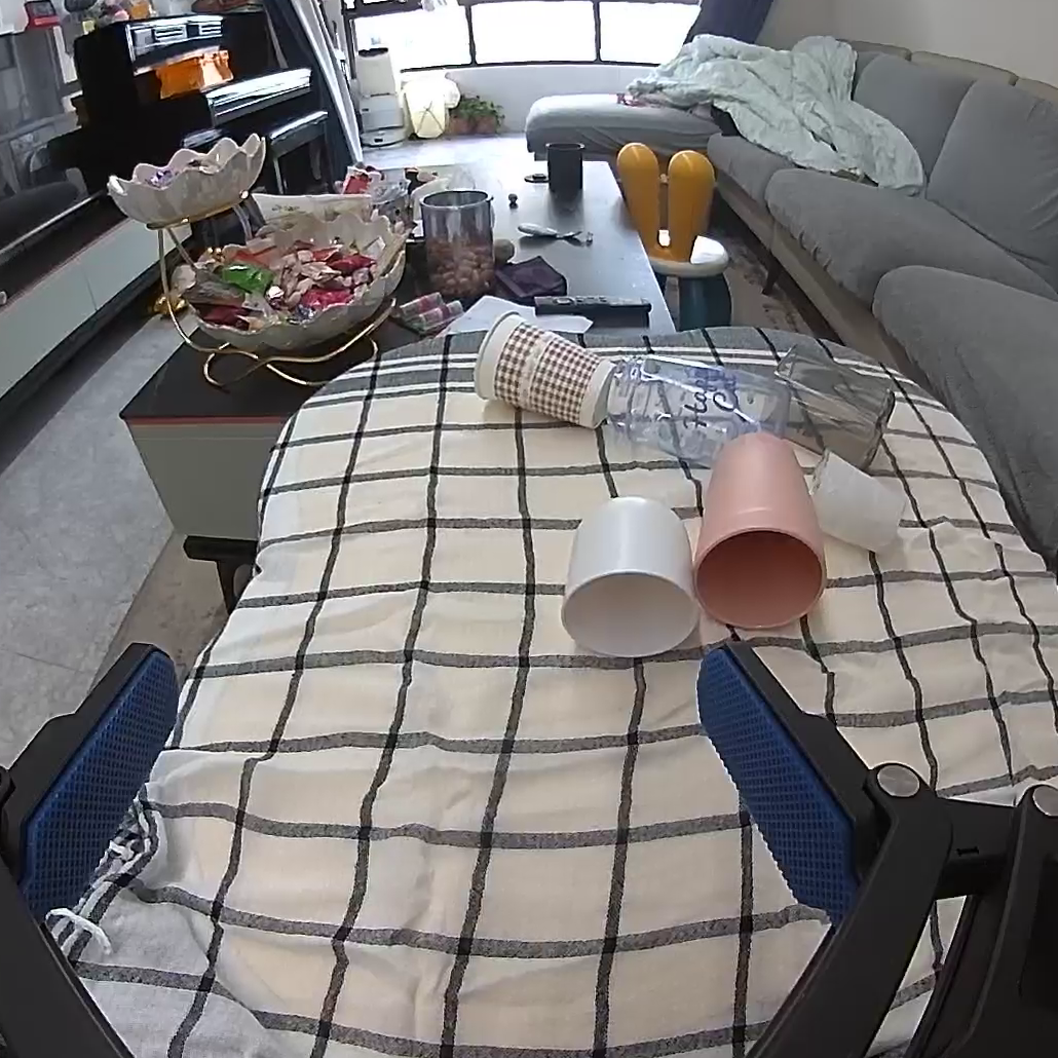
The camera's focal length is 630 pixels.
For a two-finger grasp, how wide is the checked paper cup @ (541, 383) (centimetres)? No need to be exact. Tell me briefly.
Just about 6 centimetres.
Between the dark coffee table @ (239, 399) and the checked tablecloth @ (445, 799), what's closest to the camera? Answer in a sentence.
I'd say the checked tablecloth.
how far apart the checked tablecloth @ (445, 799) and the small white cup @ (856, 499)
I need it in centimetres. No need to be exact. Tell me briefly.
About 29 centimetres.
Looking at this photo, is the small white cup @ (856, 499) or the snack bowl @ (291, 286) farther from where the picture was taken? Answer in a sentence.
The snack bowl is the farther one.
